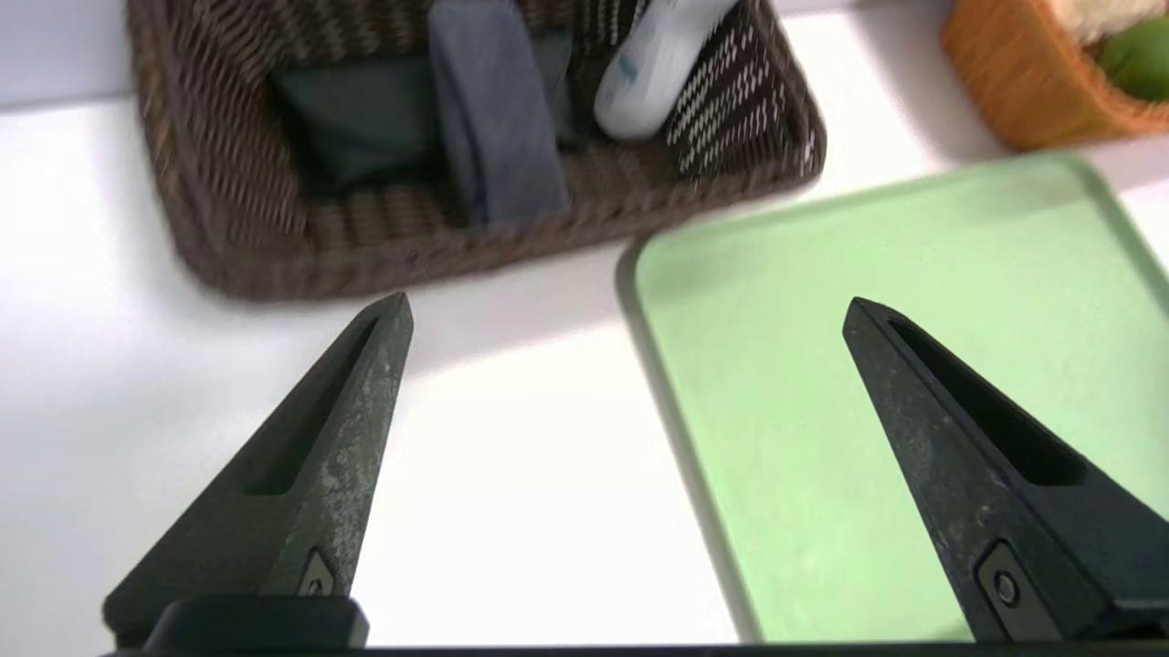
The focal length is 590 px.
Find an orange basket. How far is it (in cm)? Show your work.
Pixel: (1048, 101)
Edges: (1002, 138), (1079, 46)
Apparent span = sqrt((1079 - 1002)^2 + (138 - 46)^2) = 120 px
Actual span: about 8.4 cm
Depth = focal length * actual span / apparent span = 590 * 8.4 / 120 = 41.3 cm
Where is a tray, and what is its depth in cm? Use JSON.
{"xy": [996, 247], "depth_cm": 40.7}
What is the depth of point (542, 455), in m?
0.318
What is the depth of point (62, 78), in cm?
34.4
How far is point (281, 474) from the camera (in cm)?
8.0
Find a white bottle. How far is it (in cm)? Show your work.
Pixel: (647, 71)
Edges: (627, 40), (688, 76)
Apparent span = sqrt((688 - 627)^2 + (76 - 40)^2) = 71 px
Actual span: about 4.2 cm
Depth = focal length * actual span / apparent span = 590 * 4.2 / 71 = 34.9 cm
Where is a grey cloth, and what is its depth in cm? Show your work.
Pixel: (489, 89)
Edges: (441, 120), (543, 98)
Apparent span = sqrt((543 - 441)^2 + (120 - 98)^2) = 104 px
Actual span: about 5.4 cm
Depth = focal length * actual span / apparent span = 590 * 5.4 / 104 = 30.6 cm
